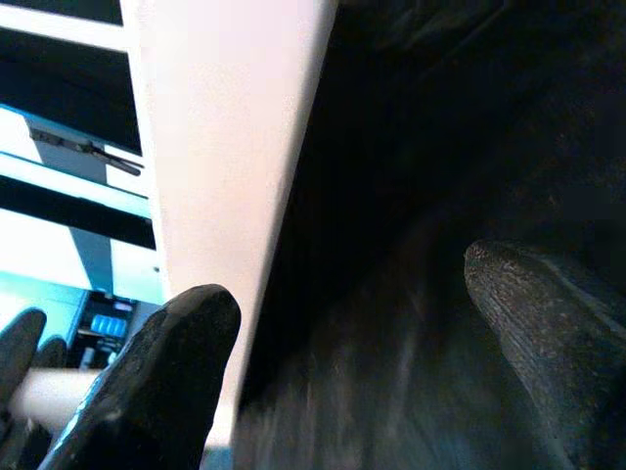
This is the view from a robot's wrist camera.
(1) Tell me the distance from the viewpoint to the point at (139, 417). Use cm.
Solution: Around 6 cm.
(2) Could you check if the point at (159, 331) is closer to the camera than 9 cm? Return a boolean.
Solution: True
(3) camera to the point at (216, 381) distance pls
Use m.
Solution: Around 0.09 m.
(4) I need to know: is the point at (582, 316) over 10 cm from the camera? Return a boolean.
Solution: False
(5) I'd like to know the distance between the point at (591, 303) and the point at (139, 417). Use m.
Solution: Around 0.07 m.
